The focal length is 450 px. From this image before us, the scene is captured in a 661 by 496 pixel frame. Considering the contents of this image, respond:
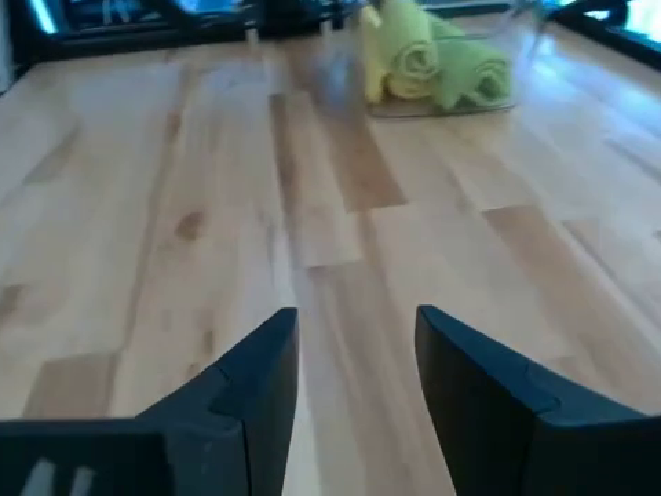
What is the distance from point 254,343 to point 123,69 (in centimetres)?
61.0

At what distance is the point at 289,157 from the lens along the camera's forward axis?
0.374m

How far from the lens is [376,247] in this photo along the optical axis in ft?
0.926

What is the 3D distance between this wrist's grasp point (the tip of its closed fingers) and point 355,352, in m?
0.117

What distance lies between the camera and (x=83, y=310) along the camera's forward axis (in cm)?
24.9

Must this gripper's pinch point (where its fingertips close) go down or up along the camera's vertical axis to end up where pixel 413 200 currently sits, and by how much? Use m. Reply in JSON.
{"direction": "up", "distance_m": 0.053}

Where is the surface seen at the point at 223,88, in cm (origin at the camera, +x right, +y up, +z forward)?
(-12.2, 18.1, 50.2)

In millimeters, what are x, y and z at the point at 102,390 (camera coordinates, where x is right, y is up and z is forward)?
(-110, -69, 209)

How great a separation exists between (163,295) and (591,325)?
0.761 feet

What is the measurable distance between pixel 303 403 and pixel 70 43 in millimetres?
651

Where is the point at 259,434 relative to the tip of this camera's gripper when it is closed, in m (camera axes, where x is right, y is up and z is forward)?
(-0.017, -0.008, -0.046)

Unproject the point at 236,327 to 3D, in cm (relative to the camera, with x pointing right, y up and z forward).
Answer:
(-5.1, -4.2, 23.7)

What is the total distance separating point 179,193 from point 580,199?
29.1 centimetres

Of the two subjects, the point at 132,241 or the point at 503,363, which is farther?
the point at 132,241

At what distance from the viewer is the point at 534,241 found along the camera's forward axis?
28.2 cm

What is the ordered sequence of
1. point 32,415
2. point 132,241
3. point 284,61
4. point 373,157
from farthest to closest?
1. point 284,61
2. point 373,157
3. point 132,241
4. point 32,415

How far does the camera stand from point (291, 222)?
306 millimetres

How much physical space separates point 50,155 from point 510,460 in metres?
0.453

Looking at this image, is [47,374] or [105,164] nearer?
[47,374]

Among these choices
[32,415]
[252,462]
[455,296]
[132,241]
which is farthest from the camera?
[132,241]

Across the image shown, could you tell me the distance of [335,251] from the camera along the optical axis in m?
0.280

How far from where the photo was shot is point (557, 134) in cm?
38.8

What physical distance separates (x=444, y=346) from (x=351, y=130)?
1.137ft

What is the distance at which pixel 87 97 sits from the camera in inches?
19.77

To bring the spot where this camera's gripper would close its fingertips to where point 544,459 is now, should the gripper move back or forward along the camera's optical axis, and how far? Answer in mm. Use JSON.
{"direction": "back", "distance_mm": 52}

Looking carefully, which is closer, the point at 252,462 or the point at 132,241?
the point at 252,462

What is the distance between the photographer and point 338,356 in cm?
22.1
